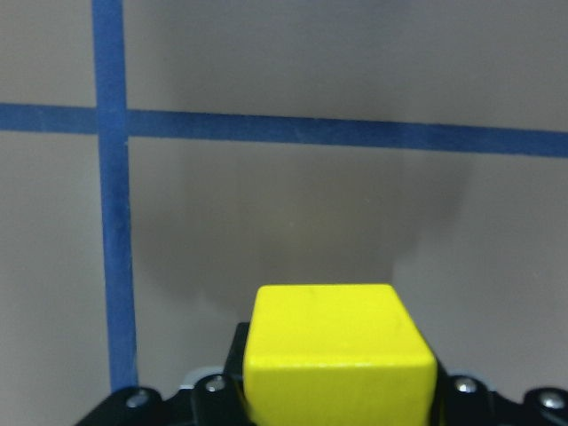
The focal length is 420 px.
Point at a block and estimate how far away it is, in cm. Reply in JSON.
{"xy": [338, 355], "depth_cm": 10.8}
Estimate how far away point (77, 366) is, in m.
0.187
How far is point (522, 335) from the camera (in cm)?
19.3
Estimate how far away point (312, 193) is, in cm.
17.1
